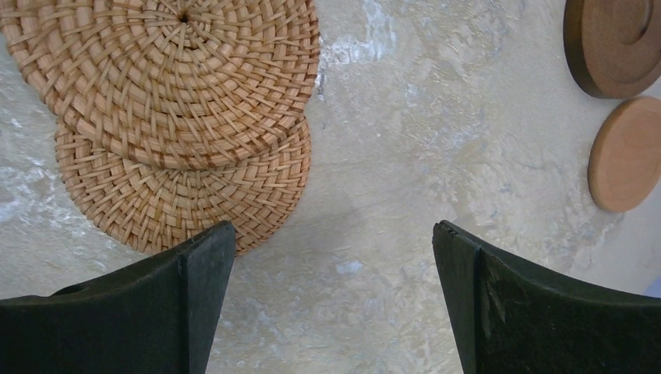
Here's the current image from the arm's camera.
Could you estimate how far the spot at 192,191 is from the camera in mm? Return JSON.
Answer: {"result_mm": 143}
Compare the depth of the spot at 438,199 and the spot at 198,139. Which is farther? Return JSON.
Answer: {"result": "spot at 438,199"}
distance from camera to the spot at 636,239 in mm? Return JSON.
Answer: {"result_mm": 302}
How far is the spot at 394,188 from where the picture was taken in mm? Return JSON.
Answer: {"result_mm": 189}
What's the camera's distance to the spot at 49,146 in mm? Return JSON.
Answer: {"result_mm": 126}
